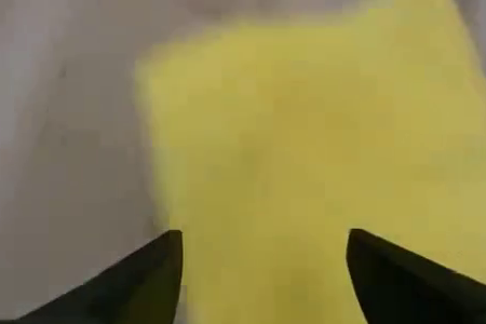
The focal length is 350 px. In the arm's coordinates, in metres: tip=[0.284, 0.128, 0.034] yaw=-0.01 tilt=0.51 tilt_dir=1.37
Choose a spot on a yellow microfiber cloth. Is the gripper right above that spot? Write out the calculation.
Yellow microfiber cloth: at (323, 116)
Going straight down, the gripper lands at: (251, 246)
Offset right in the picture ~ 0.032 m
Offset up in the picture ~ 0.058 m
Picture right, in the arm's axes = (cos(yaw), sin(yaw)) = (cos(-0.01), sin(-0.01)) = (1.000, -0.010)
Picture up, in the arm's axes = (-sin(yaw), cos(yaw)) = (0.010, 1.000)
Move = offset right * picture right + offset up * picture up = 0.032 * (1.000, -0.010) + 0.058 * (0.010, 1.000) = (0.033, 0.058) m
Goal = tip + move = (0.284, 0.128) + (0.033, 0.058) = (0.317, 0.186) m
Distance to move = sqrt(0.033**2 + 0.058**2) = 0.067 m
Lined up (within 0.02 m)? 0.067 >= 0.02, so no
